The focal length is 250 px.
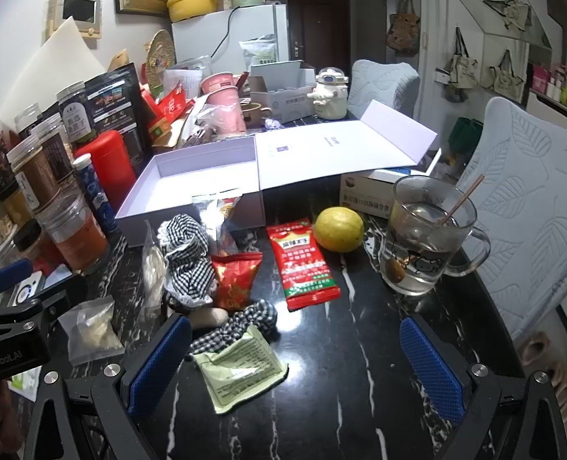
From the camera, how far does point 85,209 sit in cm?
28.9

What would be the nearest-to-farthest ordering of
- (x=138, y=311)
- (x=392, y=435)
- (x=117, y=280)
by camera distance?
1. (x=392, y=435)
2. (x=138, y=311)
3. (x=117, y=280)

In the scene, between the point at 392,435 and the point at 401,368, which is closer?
the point at 392,435

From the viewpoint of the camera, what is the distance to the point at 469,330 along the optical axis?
20.5cm

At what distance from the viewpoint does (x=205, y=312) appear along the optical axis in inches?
9.19

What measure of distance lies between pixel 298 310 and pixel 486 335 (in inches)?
8.58

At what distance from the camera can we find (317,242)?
319 millimetres

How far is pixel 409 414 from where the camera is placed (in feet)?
0.511

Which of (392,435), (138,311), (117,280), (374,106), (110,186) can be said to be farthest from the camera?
(374,106)

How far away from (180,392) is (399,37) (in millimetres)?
2564

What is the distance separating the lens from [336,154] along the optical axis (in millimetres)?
361

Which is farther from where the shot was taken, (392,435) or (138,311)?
(138,311)

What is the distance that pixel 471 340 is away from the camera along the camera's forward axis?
19.6 centimetres

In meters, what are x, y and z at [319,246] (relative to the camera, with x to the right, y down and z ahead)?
(0.046, 0.021, 0.321)

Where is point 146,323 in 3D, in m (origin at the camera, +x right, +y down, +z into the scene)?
(-0.160, 0.106, 0.249)

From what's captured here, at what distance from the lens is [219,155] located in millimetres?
502

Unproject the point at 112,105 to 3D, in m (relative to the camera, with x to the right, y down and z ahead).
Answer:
(-0.352, -0.256, 0.386)

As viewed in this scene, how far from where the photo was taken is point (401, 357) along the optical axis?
0.658 feet

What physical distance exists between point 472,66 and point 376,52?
158.0 cm

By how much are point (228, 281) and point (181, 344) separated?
138 millimetres

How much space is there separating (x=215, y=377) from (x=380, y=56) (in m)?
3.540

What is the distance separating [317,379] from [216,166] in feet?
1.469

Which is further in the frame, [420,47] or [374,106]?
[420,47]
